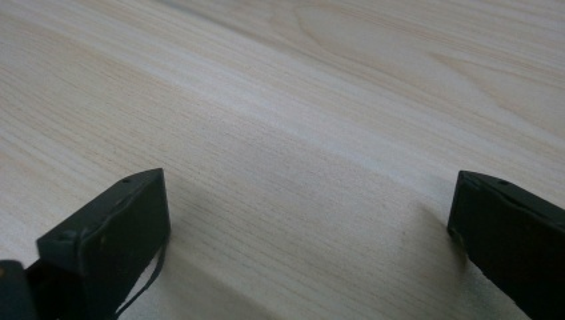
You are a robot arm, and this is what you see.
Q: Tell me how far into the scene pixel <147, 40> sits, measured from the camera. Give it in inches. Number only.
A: 5.5
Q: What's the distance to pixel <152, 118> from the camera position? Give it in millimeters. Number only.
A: 119
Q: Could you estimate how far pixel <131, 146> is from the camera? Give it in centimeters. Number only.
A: 11.3
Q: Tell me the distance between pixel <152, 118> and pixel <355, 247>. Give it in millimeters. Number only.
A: 93
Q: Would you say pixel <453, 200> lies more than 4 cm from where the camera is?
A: yes
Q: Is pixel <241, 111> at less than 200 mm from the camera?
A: yes
